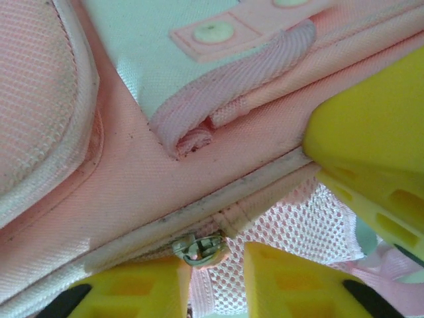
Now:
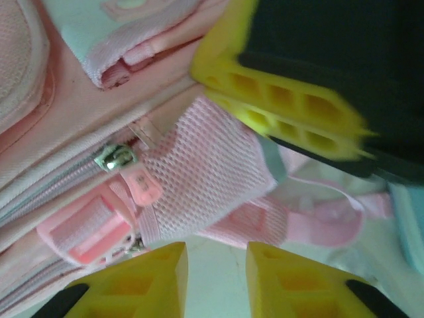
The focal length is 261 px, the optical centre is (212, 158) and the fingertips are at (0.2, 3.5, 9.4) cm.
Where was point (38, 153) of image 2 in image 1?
[80, 245]
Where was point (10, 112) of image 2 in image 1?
[45, 182]
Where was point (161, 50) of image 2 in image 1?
[260, 105]
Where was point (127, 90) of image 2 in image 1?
[211, 161]
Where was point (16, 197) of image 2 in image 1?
[50, 296]
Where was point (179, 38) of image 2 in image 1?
[285, 90]
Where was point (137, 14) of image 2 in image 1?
[223, 52]
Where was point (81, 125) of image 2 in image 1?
[145, 208]
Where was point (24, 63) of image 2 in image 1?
[68, 112]
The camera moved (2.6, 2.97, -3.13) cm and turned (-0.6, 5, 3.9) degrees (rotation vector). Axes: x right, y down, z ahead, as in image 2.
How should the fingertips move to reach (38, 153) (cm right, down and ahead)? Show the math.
Match in image 1: (80, 245)
Lens distortion: small
Corrected for the turn = (80, 245) rotated by (0.6, -5, -3.9) degrees = (57, 256)
Disparity in y = 256 − 153 = 103 px
Pixels from centre = 256 − 158 = 98 px
Depth = (focal length × move down − pixels from centre × move ahead) / disparity = (261 × 2.97 − 98 × (-3.13)) / 103 = (775.17 − (-306.74)) / 103 = 1081.91 / 103 = 10.5 cm
Right of the camera = (x − centre x) × depth / focal length = (38 − 212) × 10.5 / 261 = -7.0 cm
Down from the camera = (y − centre y) × depth / focal length = (153 − 158) × 10.5 / 261 = -0.2 cm
Offset = (right, down, depth) − fingertips = (-7.0, -0.2, 10.5) − (0.2, 3.5, 9.4) = (-7.2, -3.7, 1.1) cm
Between the fingers? no
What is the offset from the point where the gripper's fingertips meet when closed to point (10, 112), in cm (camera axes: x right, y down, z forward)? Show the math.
Match in image 1: (45, 182)
Lens distortion: small
Corrected for the turn = (45, 182) rotated by (0.6, -5, -3.9) degrees = (13, 193)
Disparity in y = 193 − 112 = 81 px
Pixels from centre = 193 − 158 = 35 px
Depth = (focal length × move down − pixels from centre × move ahead) / disparity = (261 × 2.97 − 35 × (-3.13)) / 81 = (775.17 − (-109.55)) / 81 = 884.72 / 81 = 10.9 cm
Right of the camera = (x − centre x) × depth / focal length = (10 − 212) × 10.9 / 261 = -8.4 cm
Down from the camera = (y − centre y) × depth / focal length = (112 − 158) × 10.9 / 261 = -1.9 cm
Offset = (right, down, depth) − fingertips = (-8.4, -1.9, 10.9) − (0.2, 3.5, 9.4) = (-8.6, -5.4, 1.5) cm
Between the fingers? no
